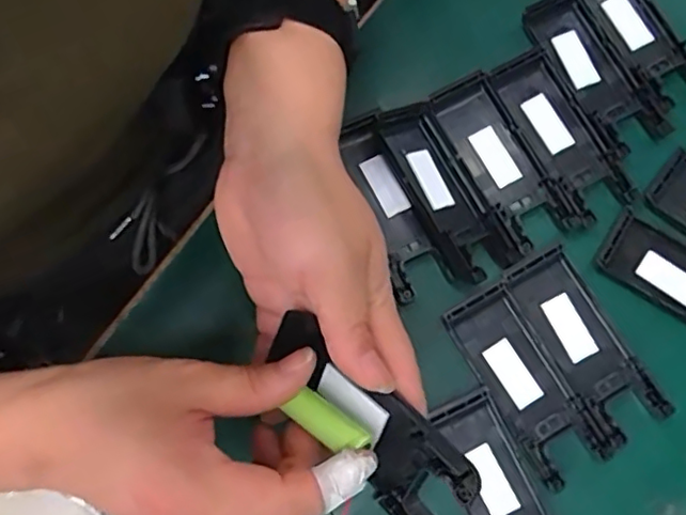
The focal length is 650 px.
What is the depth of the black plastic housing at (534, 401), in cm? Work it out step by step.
Opposite edges: (486, 291), (603, 457)
Actual size ≈ 10.6 cm
Size in the image = √((603 − 486)² + (457 − 291)²) = 203 px
Depth = focal length × actual size ÷ size in the image = 650 × 10.6 ÷ 203 = 33.9 cm
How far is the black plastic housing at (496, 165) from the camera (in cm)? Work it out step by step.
Opposite edges: (430, 106), (532, 247)
Actual size ≈ 9.8 cm
Size in the image = √((532 − 430)² + (247 − 106)²) = 174 px
Depth = focal length × actual size ÷ size in the image = 650 × 9.8 ÷ 174 = 36.6 cm
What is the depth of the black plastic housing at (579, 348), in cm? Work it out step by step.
Opposite edges: (507, 272), (625, 442)
Actual size ≈ 10.9 cm
Size in the image = √((625 − 507)² + (442 − 272)²) = 207 px
Depth = focal length × actual size ÷ size in the image = 650 × 10.9 ÷ 207 = 34.2 cm
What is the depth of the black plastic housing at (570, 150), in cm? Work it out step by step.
Opposite edges: (514, 59), (594, 219)
Actual size ≈ 10.2 cm
Size in the image = √((594 − 514)² + (219 − 59)²) = 179 px
Depth = focal length × actual size ÷ size in the image = 650 × 10.2 ÷ 179 = 37.0 cm
